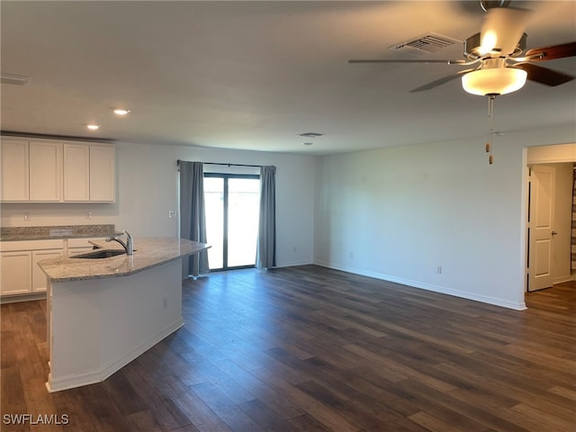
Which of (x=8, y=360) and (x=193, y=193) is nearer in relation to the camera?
(x=8, y=360)

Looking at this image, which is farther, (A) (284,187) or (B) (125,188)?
(A) (284,187)

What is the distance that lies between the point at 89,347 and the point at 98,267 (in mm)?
641

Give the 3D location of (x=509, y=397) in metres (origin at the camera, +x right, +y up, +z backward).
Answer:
(1.69, -1.38, -3.01)

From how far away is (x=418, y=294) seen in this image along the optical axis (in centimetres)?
618

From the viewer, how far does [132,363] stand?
3.55 metres

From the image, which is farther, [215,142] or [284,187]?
[284,187]

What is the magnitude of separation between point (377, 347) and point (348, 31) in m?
3.01

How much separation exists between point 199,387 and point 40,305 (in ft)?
11.7

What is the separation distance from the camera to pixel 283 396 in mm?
2996

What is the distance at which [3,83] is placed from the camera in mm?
3164

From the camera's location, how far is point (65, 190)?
5926 mm

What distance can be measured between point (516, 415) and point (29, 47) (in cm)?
403

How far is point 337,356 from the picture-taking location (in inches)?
148

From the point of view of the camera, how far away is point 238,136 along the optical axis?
19.4 ft

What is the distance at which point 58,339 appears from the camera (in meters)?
3.06

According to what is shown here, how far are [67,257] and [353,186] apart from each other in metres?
5.51

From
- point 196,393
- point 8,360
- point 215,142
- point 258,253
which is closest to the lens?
point 196,393

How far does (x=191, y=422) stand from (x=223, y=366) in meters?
0.89

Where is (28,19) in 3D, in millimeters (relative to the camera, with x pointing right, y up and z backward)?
(-1354, 1026, -2062)

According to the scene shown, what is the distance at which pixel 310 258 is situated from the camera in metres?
9.11

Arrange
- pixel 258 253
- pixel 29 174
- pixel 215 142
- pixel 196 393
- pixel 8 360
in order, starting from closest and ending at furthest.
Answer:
pixel 196 393 < pixel 8 360 < pixel 29 174 < pixel 215 142 < pixel 258 253

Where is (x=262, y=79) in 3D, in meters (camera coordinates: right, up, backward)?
(-0.20, 1.05, -3.05)
